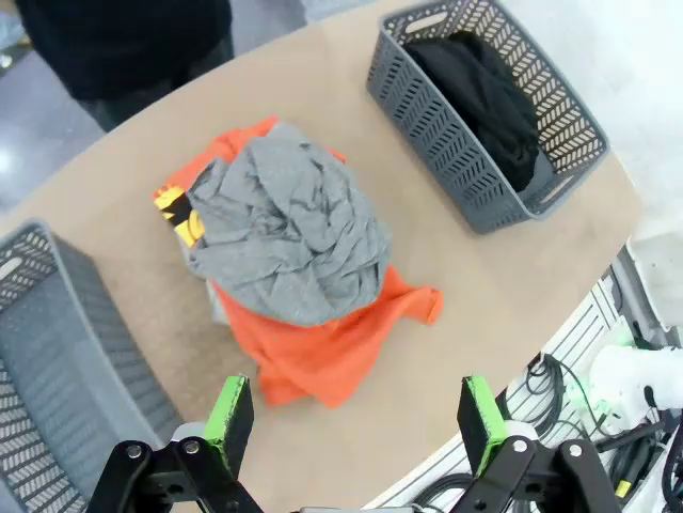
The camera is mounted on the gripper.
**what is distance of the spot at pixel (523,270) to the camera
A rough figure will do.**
Approx. 54 centimetres

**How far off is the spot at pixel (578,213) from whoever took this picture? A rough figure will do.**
Approx. 58 centimetres

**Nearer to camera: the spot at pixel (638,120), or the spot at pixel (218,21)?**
The spot at pixel (218,21)

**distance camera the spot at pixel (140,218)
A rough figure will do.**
Approx. 47 centimetres

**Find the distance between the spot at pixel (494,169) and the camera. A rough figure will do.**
Approx. 42 centimetres

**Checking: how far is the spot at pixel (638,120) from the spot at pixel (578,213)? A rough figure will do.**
Approx. 121 centimetres

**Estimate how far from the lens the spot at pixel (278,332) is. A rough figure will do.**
Approx. 43 centimetres

